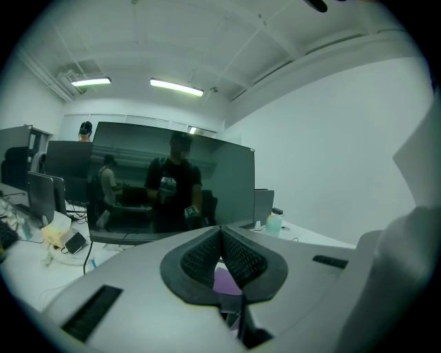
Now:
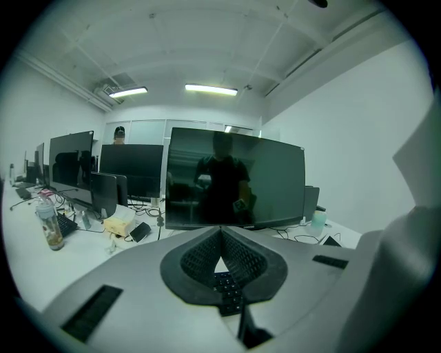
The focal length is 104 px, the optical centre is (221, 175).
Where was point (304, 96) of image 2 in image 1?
[267, 103]
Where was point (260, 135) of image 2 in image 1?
[223, 138]
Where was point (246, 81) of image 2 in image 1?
[213, 83]
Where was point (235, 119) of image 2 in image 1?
[198, 120]
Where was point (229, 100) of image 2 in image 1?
[194, 100]
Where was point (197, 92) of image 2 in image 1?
[162, 89]
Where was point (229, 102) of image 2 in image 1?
[194, 102]
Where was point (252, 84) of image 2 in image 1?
[219, 87]
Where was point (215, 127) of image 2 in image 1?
[178, 127]
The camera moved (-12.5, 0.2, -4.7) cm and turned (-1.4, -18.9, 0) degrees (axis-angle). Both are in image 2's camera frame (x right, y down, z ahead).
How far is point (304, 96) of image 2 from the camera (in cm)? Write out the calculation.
Same point in image 1: (267, 103)
Lens distortion: too large to triangulate
Depth: about 153.1 cm
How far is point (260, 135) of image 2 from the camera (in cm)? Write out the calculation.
Same point in image 1: (223, 138)
Lens distortion: small
Without the rotation = (223, 138) rotated by (1.4, 18.9, 0) degrees = (259, 133)
Disparity in y = 133 - 135 = -2 px, too small to triangulate
Depth: about 322.3 cm
